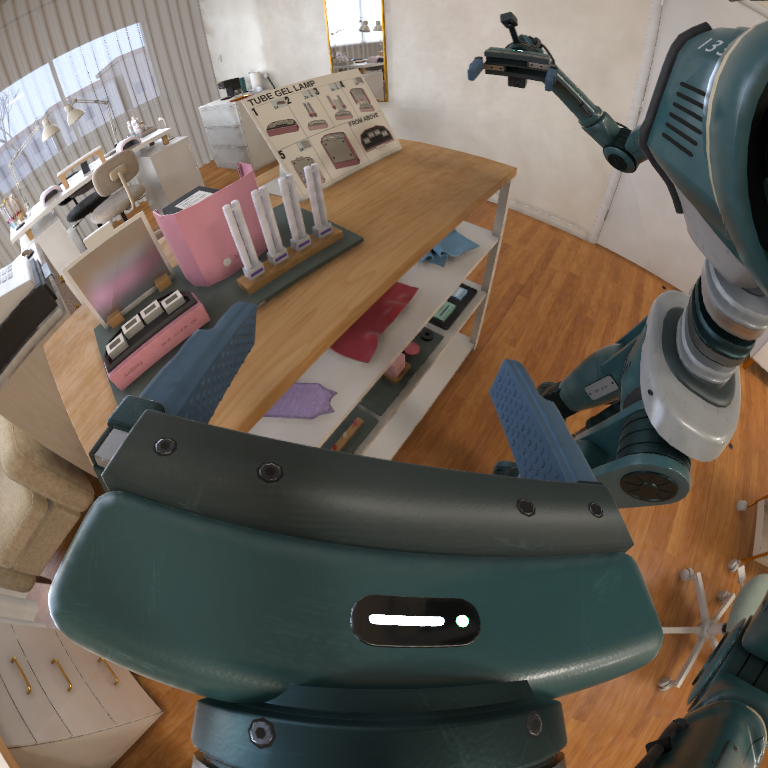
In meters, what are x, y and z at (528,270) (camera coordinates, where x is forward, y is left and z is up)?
(1.862, -0.843, 0.662)

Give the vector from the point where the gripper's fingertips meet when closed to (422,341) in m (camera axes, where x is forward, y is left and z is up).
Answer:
(0.964, -0.125, 0.121)

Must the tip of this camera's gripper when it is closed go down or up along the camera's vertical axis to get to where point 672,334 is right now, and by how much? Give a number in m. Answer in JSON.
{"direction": "up", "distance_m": 0.052}

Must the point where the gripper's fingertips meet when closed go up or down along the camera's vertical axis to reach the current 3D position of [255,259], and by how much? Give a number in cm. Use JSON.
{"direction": "up", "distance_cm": 18.9}

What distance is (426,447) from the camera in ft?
4.31

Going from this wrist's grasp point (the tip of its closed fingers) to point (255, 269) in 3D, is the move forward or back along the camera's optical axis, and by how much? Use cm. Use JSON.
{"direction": "forward", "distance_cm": 38.1}

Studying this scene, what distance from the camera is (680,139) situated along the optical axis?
17.5cm

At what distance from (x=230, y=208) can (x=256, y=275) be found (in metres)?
0.13

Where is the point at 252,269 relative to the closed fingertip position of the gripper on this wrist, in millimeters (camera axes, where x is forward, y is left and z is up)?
(377, 214, 173)

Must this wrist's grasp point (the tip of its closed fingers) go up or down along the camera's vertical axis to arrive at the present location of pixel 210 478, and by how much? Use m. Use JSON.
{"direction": "down", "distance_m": 0.031}

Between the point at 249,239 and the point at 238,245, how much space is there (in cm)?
2.0

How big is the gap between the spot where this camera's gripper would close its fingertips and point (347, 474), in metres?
0.10

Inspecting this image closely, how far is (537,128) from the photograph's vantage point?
5.502ft

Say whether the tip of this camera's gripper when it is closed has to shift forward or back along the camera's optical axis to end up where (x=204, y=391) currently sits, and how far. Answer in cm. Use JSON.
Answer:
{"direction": "back", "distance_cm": 5.6}

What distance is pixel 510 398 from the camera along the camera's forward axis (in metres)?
0.14

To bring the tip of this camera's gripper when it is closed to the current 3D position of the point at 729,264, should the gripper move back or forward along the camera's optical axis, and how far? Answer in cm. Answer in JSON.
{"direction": "forward", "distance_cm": 5.5}

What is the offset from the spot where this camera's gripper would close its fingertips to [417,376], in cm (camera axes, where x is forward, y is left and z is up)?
(90.7, -10.2, 0.8)

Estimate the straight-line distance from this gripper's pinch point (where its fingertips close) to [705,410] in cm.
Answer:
42.6

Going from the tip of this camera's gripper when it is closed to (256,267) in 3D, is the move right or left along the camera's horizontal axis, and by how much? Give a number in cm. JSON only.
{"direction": "left", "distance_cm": 20.9}
